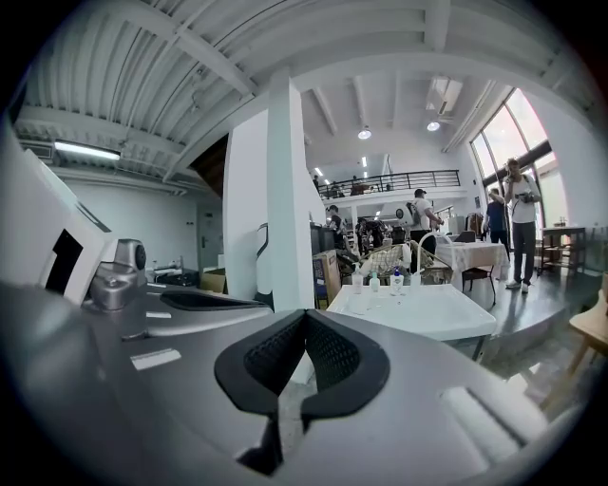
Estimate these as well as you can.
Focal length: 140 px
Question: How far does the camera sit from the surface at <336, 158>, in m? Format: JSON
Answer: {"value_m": 6.497}

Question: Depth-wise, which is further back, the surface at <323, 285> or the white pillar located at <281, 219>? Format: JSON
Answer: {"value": "surface at <323, 285>"}

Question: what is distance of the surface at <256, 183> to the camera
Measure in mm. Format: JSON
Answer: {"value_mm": 1892}

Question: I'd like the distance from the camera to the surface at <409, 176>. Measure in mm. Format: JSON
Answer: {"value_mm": 5412}

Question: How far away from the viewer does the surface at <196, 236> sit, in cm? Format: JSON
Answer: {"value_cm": 374.4}

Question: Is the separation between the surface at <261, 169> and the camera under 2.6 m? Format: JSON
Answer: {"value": true}

